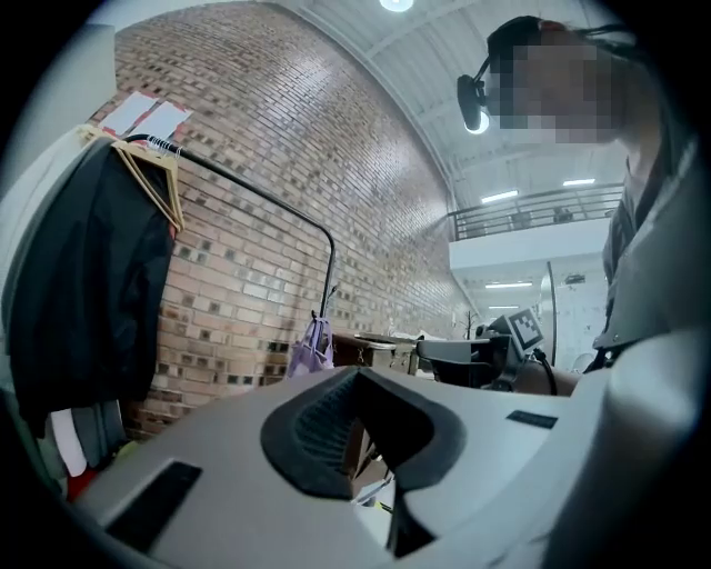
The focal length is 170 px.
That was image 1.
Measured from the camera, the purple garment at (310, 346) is 68 cm away.
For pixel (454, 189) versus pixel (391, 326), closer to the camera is pixel (391, 326).
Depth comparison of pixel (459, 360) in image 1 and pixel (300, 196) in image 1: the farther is pixel (300, 196) in image 1.
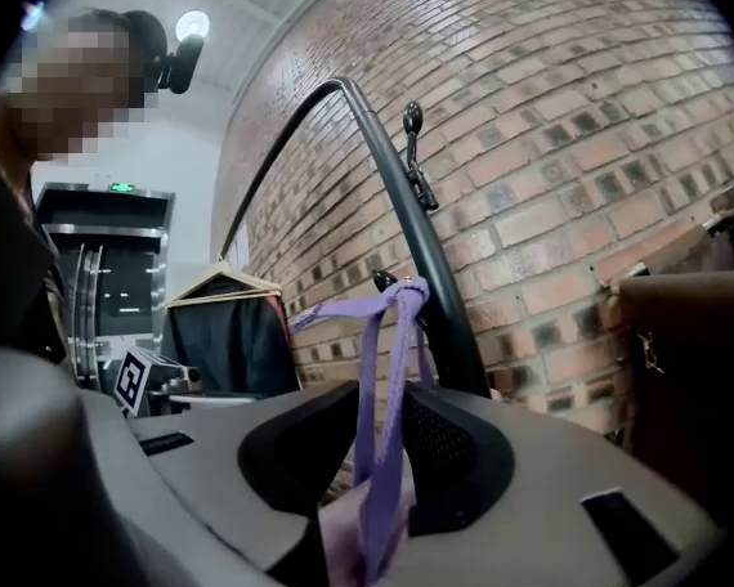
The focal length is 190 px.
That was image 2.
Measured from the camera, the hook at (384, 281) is 17 cm away.
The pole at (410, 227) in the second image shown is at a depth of 14 cm.
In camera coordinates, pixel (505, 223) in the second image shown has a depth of 28 cm.
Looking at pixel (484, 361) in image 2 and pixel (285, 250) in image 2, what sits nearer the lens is pixel (484, 361) in image 2.
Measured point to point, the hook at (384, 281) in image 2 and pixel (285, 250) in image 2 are 68 cm apart.
